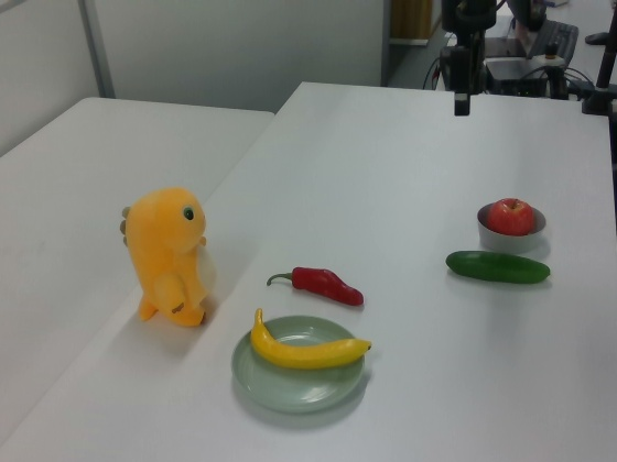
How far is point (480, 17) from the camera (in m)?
0.92
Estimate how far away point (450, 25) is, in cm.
94.1
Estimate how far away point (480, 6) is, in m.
0.91
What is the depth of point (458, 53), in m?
0.92
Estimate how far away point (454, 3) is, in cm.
92.0
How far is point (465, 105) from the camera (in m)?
0.97
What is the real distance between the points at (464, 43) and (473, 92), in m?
0.13
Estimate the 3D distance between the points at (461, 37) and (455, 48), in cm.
2.9
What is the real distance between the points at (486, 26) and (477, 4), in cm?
3.4
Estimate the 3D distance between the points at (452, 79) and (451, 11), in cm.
9.3
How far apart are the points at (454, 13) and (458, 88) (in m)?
0.10
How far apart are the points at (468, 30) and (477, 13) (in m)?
0.02
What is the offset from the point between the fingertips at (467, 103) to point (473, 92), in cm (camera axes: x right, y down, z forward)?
1.8, -2.5, 3.1
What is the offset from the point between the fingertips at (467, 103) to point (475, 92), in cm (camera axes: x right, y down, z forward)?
2.1, -2.4, 2.9
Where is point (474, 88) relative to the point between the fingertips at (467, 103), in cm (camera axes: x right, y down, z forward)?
1.8, -3.0, 2.7
